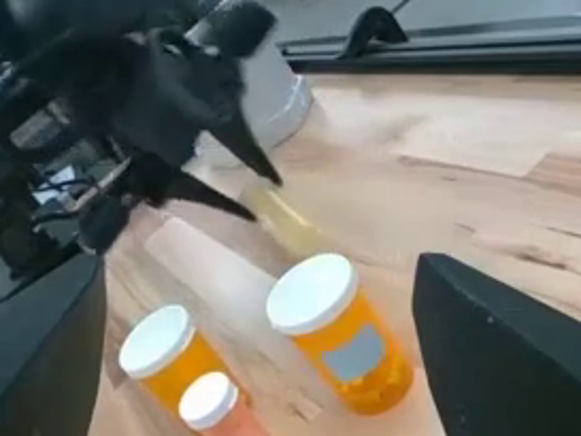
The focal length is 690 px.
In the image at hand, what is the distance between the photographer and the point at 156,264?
607mm

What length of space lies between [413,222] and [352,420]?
14.5 cm

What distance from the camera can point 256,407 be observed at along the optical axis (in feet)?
1.275

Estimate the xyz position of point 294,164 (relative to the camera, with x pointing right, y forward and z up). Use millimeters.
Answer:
(2, 614, 48)

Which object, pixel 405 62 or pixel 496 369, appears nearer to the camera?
pixel 496 369

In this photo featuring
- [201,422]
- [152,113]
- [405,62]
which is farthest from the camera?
[405,62]

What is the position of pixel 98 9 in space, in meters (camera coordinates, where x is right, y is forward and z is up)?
(-0.093, 0.318, 0.101)

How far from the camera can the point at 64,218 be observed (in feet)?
2.447

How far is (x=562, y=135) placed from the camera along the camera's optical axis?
431mm

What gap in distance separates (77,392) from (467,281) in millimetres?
53

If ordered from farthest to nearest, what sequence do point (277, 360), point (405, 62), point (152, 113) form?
point (405, 62) → point (277, 360) → point (152, 113)

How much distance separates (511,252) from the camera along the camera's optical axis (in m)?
0.378

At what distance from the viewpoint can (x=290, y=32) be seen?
4.399 m

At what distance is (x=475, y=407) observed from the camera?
0.294 feet

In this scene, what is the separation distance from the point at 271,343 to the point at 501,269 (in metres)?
0.140

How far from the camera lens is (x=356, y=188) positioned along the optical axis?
0.520 meters

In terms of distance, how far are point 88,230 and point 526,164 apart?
0.865 ft

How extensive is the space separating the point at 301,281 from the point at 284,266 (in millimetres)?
156

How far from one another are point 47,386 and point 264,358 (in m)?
0.347

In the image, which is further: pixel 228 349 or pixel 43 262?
pixel 43 262

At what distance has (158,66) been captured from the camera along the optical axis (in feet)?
1.159

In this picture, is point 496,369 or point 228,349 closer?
point 496,369

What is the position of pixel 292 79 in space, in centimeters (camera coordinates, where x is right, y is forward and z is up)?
(0.0, 68.8, 13.9)
